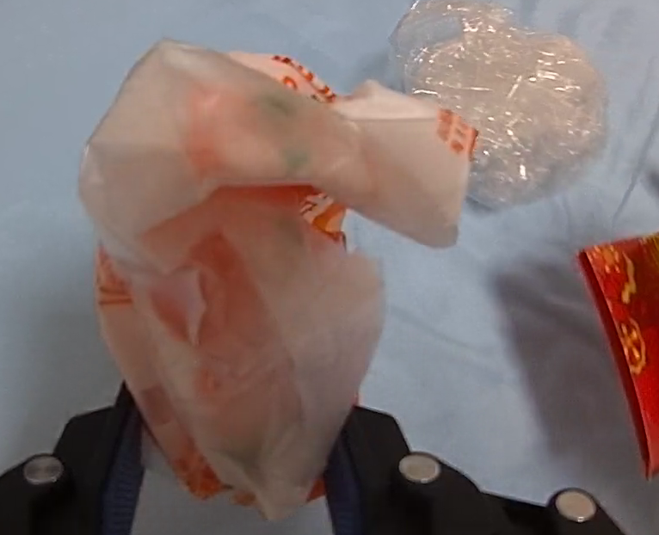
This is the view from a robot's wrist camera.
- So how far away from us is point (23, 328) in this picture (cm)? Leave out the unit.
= 17.8
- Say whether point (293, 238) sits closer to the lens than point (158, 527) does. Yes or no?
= yes
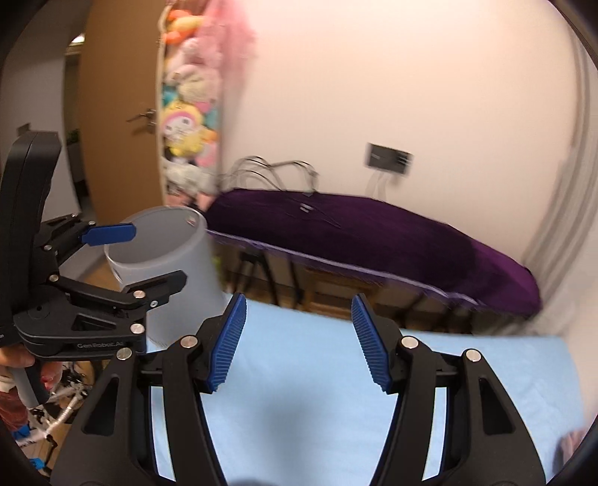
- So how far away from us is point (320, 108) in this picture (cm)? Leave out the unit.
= 75.0
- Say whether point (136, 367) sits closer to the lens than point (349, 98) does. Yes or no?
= yes
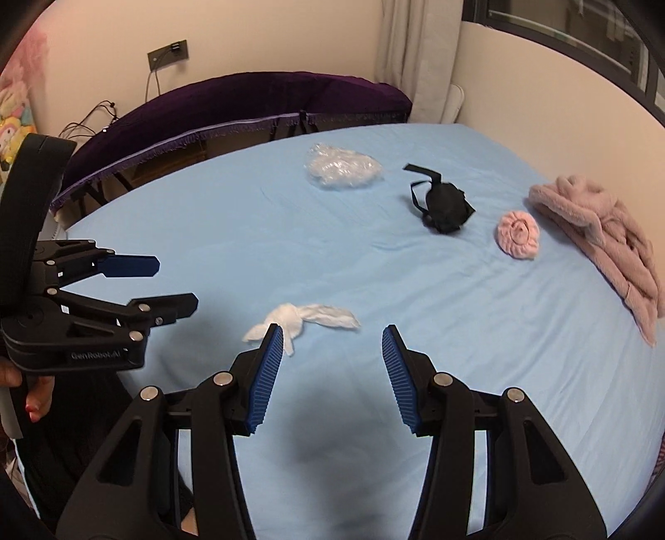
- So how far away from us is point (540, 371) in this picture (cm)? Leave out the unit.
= 24.5
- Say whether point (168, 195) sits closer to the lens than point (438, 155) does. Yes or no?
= yes
